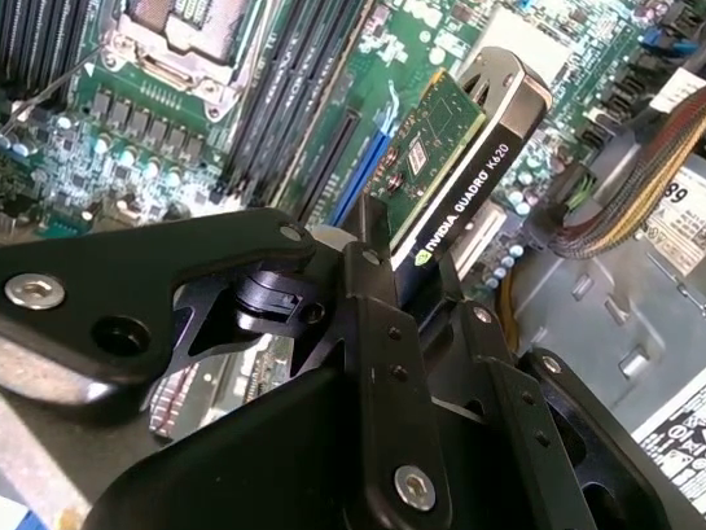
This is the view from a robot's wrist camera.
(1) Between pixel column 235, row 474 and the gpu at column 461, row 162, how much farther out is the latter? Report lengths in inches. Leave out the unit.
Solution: 2.3
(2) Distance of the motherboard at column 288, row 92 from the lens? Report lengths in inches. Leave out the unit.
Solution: 10.7
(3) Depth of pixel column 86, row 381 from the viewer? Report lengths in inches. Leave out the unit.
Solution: 2.4
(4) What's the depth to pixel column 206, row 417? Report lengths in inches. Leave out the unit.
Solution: 9.7
